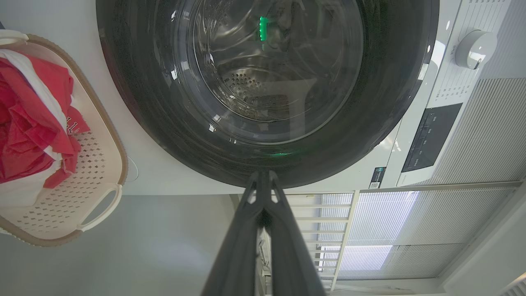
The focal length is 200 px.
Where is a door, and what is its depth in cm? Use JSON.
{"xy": [382, 82], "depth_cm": 30.8}
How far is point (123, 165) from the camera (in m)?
0.442
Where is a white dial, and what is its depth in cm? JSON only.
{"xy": [474, 47], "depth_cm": 29.4}
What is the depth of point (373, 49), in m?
0.294
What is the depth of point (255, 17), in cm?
32.1
